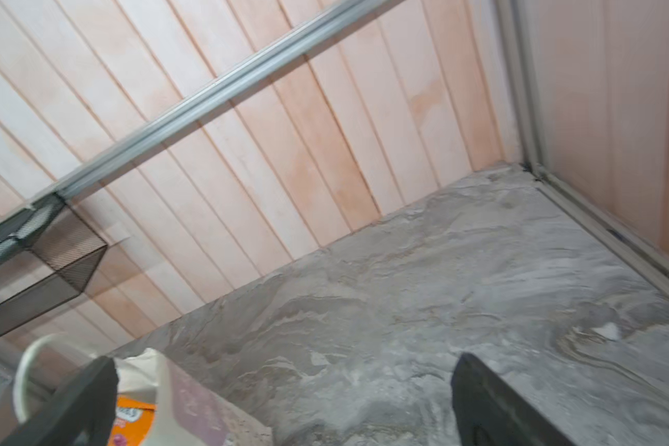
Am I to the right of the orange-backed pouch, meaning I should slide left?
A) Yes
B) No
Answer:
A
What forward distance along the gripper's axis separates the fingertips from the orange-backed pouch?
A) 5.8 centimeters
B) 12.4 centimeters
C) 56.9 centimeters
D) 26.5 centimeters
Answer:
B
